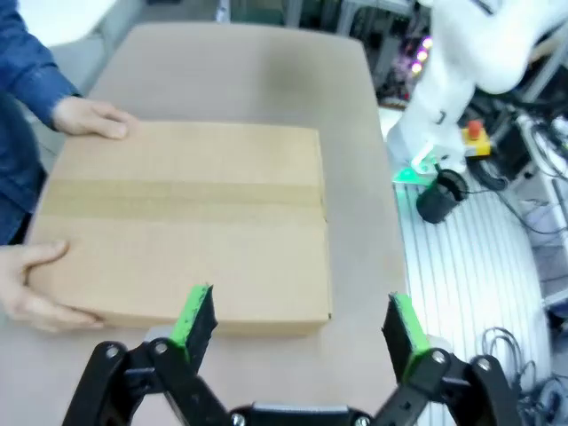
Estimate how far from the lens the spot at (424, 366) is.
It's about 88 millimetres away.

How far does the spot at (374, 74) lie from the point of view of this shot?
Looks like 1743 millimetres.

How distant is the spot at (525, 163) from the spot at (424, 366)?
~933 millimetres

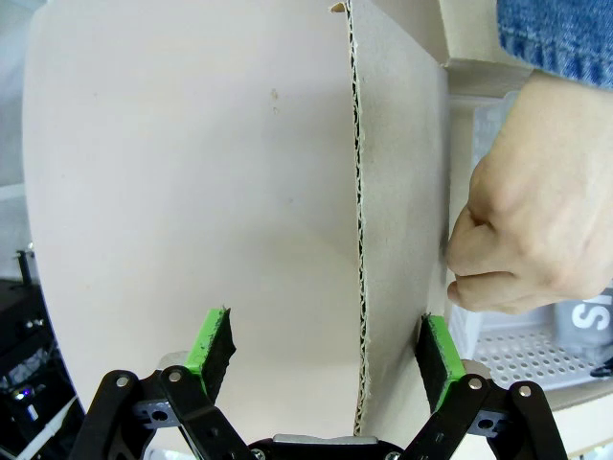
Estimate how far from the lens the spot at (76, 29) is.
It's about 273 millimetres away.

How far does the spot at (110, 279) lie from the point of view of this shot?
Looks like 332 millimetres.

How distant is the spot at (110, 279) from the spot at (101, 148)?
~139 millimetres

